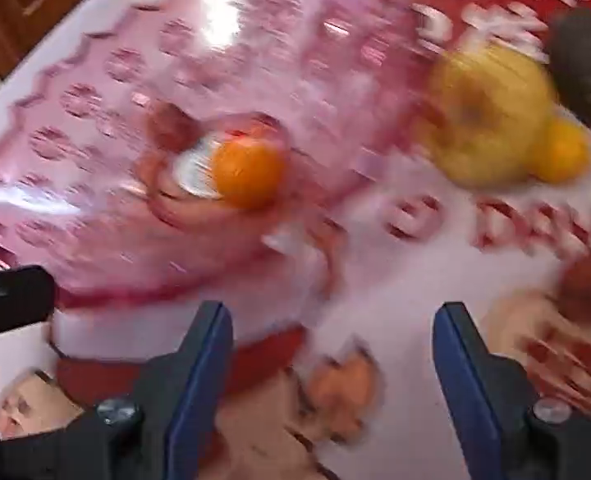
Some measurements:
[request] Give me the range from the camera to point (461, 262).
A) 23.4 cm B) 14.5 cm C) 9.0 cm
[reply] A) 23.4 cm
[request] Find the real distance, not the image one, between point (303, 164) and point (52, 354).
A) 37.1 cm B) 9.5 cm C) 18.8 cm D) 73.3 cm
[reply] C) 18.8 cm
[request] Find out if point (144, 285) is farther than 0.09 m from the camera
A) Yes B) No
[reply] A) Yes
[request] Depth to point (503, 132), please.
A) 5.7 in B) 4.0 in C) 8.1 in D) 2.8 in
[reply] C) 8.1 in
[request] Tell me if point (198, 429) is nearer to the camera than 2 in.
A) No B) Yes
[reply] A) No
